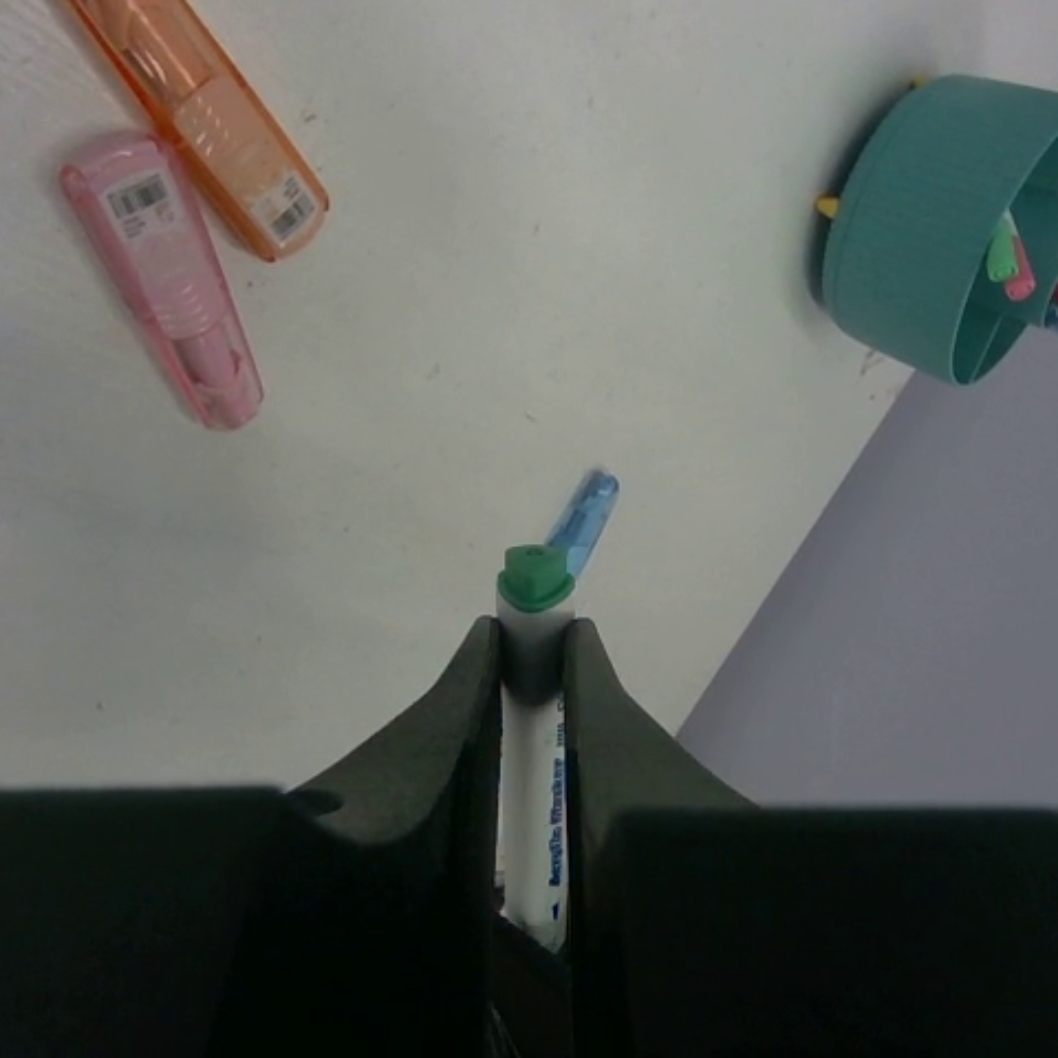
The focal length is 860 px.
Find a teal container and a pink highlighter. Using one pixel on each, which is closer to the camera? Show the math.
Teal container: at (970, 148), depth: about 40.0 cm
Pink highlighter: at (128, 188), depth: about 20.0 cm
Compare the depths: 20.0 < 40.0
Answer: pink highlighter
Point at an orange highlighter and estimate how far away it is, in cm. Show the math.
Pixel: (192, 89)
Edges: (166, 138), (244, 81)
Size in pixels = sqrt((244 - 166)^2 + (138 - 81)^2) = 97 px
True size: about 2.4 cm
Depth = focal length * true size / size in pixels = 860 * 2.4 / 97 = 21.3 cm
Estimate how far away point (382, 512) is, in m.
0.34
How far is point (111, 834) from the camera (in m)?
0.03
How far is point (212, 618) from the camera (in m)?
0.30
